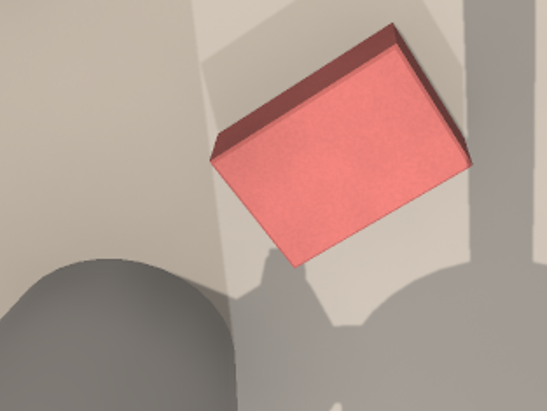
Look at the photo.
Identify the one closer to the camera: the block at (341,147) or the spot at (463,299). the block at (341,147)
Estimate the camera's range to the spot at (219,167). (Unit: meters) 0.197 meters
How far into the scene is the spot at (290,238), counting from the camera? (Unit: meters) 0.204 meters
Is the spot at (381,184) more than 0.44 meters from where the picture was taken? no
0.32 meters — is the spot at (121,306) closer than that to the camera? yes
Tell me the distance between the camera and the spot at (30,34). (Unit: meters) 0.206 meters
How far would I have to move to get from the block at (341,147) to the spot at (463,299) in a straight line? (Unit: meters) 0.062 meters
